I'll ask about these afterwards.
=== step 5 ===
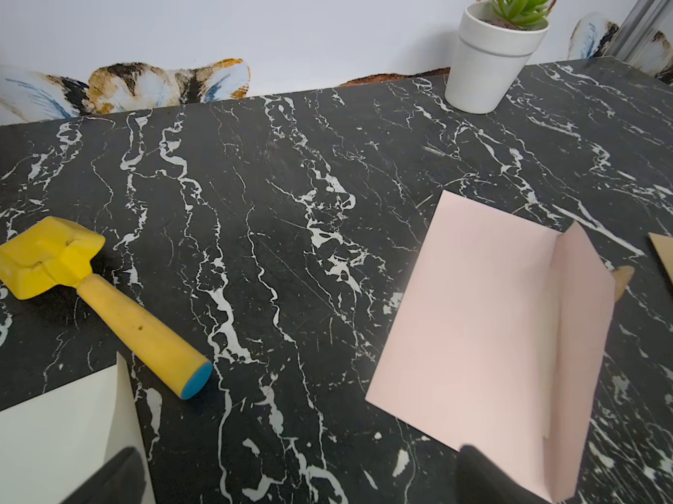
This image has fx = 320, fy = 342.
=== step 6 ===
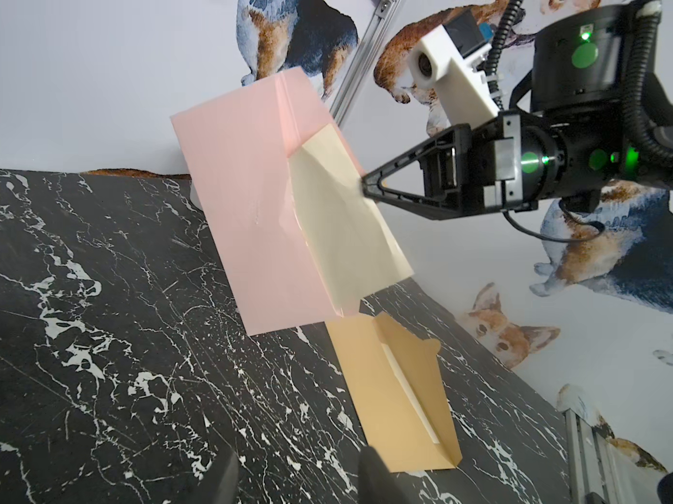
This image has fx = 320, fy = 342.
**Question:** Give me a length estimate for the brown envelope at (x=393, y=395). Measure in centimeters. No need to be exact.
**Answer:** Roughly 21 centimetres

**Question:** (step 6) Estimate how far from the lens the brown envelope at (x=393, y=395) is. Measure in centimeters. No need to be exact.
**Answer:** Roughly 40 centimetres

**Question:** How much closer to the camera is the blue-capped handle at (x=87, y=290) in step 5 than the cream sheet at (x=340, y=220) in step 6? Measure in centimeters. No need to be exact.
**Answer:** 5 centimetres

